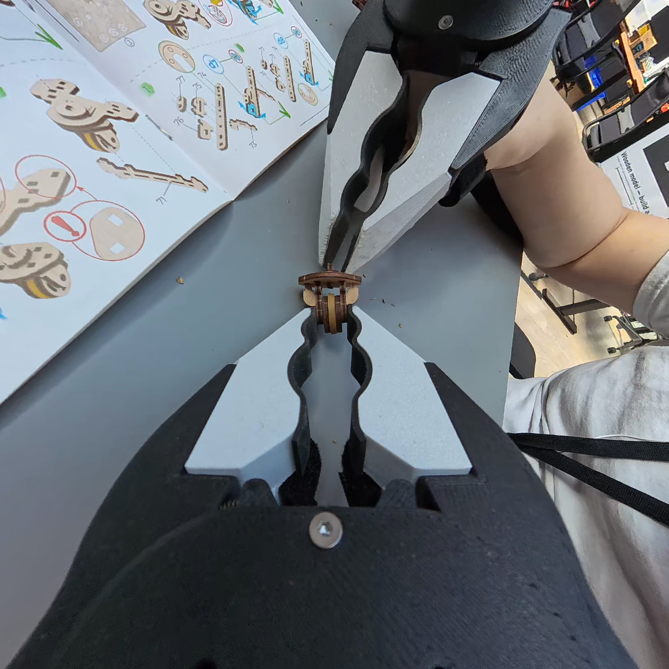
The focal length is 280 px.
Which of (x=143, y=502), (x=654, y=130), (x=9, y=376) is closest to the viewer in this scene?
(x=143, y=502)

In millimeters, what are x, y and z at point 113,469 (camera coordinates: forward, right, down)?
(98, -78, 47)

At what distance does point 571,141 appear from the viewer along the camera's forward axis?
0.22 m

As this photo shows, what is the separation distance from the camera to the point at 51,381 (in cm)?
9.4

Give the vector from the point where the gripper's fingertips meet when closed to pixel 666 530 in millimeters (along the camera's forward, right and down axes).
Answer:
(63, 256, 165)

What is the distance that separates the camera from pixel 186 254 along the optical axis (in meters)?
0.12

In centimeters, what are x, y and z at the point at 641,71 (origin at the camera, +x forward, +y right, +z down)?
(298.3, 326.7, -279.4)

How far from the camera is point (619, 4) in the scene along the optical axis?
2281mm

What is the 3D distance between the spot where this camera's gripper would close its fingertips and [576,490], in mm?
308

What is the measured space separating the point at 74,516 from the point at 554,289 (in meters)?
3.11

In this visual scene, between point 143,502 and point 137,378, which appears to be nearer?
point 143,502

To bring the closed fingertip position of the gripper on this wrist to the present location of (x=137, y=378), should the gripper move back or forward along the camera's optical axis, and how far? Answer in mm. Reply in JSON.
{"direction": "back", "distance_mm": 46}

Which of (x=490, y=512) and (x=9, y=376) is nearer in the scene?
(x=490, y=512)

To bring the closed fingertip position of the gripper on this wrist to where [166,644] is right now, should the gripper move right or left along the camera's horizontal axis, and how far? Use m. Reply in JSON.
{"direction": "left", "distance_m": 0.023}

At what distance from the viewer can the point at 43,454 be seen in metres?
0.09

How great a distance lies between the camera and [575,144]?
22.8cm

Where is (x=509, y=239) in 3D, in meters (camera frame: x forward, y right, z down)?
(0.326, 0.203, -0.110)

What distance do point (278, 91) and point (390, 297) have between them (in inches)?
5.63

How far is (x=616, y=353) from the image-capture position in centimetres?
295.1

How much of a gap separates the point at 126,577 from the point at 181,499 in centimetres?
1.5

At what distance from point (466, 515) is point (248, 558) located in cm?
4.1

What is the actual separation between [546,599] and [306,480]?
10.9 cm

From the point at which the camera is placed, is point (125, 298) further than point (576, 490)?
No

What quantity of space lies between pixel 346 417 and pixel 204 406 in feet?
0.30

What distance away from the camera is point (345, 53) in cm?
13.7

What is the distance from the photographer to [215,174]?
0.14m

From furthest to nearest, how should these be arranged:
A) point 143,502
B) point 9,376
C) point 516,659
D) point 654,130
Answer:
point 654,130 → point 9,376 → point 143,502 → point 516,659
